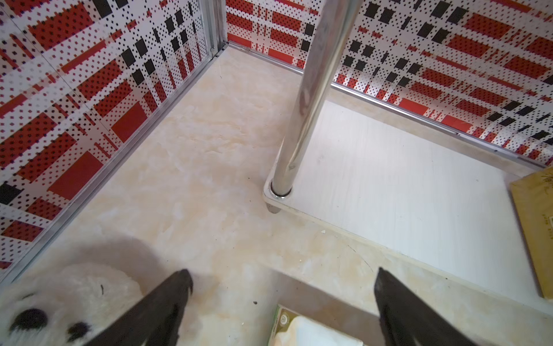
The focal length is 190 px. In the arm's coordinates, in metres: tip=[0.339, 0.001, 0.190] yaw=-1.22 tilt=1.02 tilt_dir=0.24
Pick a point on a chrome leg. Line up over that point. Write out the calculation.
Chrome leg: at (338, 11)
Going straight down, the gripper lands at: (255, 289)
Offset right in the image: about 0.014 m
Offset up in the image: about 0.091 m
Image right, in the arm's axes = (cos(yaw), sin(yaw)) = (cos(-1.22), sin(-1.22)) = (0.344, -0.939)
Image up, in the arm's axes = (-sin(yaw), cos(yaw)) = (0.939, 0.344)
Move = offset right * image right + offset up * image up = 0.014 * (0.344, -0.939) + 0.091 * (0.939, 0.344) = (0.090, 0.018) m
Goal = tip + move = (0.339, 0.001) + (0.090, 0.018) = (0.429, 0.019) m
Length of the move = sqrt(0.090^2 + 0.018^2) = 0.092 m
Lined up before moving (within 0.02 m)? 0.092 >= 0.02, so no
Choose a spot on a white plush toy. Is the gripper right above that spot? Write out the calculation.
White plush toy: at (60, 306)
Going straight down, the gripper lands at: (255, 289)
Offset right in the image: about -0.159 m
Offset up in the image: about -0.012 m
Image right, in the arm's axes = (cos(yaw), sin(yaw)) = (cos(-1.22), sin(-1.22)) = (0.344, -0.939)
Image up, in the arm's axes = (-sin(yaw), cos(yaw)) = (0.939, 0.344)
Move = offset right * image right + offset up * image up = -0.159 * (0.344, -0.939) + (-0.012) * (0.939, 0.344) = (-0.066, 0.145) m
Goal = tip + move = (0.339, 0.001) + (-0.066, 0.145) = (0.273, 0.146) m
Length of the move = sqrt((-0.066)^2 + 0.145^2) = 0.159 m
Lined up (within 0.02 m)? 0.159 >= 0.02, so no
